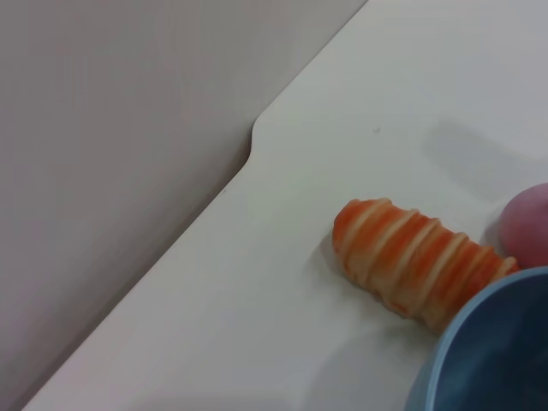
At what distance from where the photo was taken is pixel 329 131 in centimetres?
45.0

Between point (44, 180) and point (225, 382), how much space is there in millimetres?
157

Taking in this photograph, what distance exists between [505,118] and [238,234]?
9.69 inches

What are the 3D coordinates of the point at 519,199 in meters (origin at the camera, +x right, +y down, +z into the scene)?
(0.164, -0.005, 0.345)

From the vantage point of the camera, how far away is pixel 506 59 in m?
0.491

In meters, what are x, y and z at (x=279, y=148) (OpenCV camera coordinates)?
(0.010, -0.050, 0.442)

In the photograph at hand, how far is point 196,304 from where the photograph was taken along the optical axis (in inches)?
13.86

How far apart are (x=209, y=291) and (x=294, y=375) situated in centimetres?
8.3

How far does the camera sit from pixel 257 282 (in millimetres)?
358

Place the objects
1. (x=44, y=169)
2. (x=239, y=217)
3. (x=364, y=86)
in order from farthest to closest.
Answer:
1. (x=364, y=86)
2. (x=239, y=217)
3. (x=44, y=169)

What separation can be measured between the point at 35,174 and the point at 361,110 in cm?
28.3

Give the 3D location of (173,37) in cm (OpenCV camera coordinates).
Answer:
(-6.0, -10.8, 33.3)

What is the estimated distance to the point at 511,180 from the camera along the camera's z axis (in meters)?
0.398

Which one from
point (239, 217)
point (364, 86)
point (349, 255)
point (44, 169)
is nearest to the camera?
point (44, 169)

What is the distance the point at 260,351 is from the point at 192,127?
17.2cm

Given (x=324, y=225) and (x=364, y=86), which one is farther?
(x=364, y=86)

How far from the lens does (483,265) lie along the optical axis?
306mm

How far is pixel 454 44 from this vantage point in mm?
514

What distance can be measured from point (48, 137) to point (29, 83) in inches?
1.32

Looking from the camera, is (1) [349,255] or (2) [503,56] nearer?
(1) [349,255]

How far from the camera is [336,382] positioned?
1.016 feet

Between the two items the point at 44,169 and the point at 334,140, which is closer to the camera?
the point at 44,169

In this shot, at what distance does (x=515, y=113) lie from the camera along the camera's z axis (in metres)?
0.444
